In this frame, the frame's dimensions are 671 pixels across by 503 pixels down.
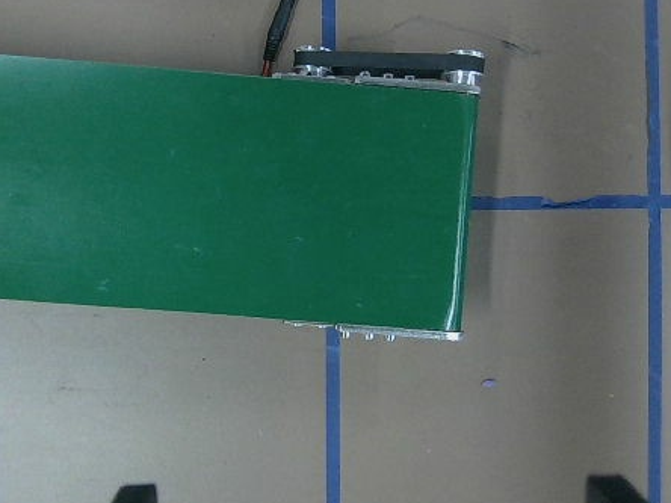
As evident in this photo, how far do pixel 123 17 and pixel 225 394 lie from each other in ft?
0.924

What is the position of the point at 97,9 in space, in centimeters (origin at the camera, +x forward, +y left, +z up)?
(49.0, 17.0, 17.3)

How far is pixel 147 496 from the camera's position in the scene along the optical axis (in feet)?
0.455

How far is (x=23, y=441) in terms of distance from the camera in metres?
0.500

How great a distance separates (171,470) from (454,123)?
315 mm

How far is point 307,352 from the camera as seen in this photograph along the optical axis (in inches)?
20.11

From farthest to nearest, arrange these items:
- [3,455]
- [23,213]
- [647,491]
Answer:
[647,491] → [3,455] → [23,213]

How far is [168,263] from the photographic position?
1.419 feet

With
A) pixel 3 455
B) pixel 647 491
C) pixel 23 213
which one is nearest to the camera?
pixel 23 213

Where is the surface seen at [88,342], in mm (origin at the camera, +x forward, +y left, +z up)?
(500, 177, -65)

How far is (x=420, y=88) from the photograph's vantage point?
43.7cm

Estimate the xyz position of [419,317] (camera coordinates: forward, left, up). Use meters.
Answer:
(0.441, -0.053, -0.042)

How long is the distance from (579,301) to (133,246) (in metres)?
0.322

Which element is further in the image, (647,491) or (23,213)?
(647,491)

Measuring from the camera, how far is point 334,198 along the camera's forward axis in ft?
1.434

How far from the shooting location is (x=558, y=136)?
20.38 inches

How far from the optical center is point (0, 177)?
1.392 feet

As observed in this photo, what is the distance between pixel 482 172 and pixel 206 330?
0.762 ft

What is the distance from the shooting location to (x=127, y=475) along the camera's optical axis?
50.6cm

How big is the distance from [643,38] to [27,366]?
0.509m

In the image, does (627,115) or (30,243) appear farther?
(627,115)

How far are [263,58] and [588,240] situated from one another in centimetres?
27.4

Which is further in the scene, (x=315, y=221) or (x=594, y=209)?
(x=594, y=209)
